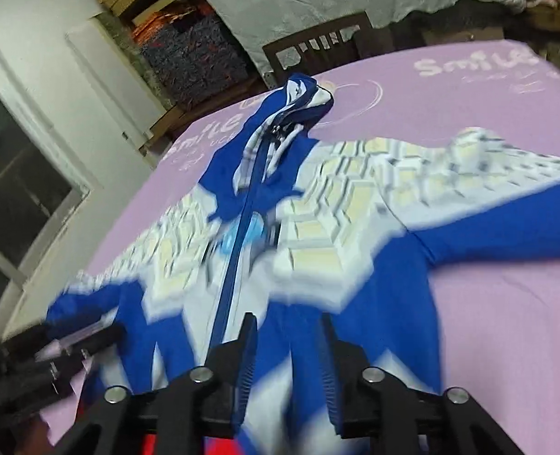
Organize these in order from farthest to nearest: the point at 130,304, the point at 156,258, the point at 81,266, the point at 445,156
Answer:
the point at 81,266 → the point at 156,258 → the point at 130,304 → the point at 445,156

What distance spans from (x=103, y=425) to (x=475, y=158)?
0.29m

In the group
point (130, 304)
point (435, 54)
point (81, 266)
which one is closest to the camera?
point (130, 304)

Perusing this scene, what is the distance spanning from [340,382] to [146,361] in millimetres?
232

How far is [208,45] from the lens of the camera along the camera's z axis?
1.17 metres

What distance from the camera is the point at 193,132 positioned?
68.3 centimetres

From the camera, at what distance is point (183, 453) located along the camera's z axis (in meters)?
0.04

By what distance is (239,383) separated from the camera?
76 millimetres

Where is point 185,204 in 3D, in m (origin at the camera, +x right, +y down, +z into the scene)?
(-0.137, -0.035, 0.394)

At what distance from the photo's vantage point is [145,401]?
0.07 metres

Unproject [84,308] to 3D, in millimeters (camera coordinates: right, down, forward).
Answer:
(-312, 120, 356)

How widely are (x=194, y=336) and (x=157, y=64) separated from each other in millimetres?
1592

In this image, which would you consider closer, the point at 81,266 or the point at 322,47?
the point at 322,47

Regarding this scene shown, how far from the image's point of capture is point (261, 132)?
0.37 meters

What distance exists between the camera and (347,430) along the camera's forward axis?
60mm

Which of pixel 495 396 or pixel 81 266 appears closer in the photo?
pixel 495 396

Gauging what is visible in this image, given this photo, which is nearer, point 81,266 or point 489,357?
point 489,357

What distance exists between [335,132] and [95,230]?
121.8cm

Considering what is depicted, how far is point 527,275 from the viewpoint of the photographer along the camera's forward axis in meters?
0.13

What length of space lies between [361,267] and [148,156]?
147.5 cm

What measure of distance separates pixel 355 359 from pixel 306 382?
0.268 ft

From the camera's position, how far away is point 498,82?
280 mm

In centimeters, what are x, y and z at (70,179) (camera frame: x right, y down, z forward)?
(-102.6, -26.2, 109.2)
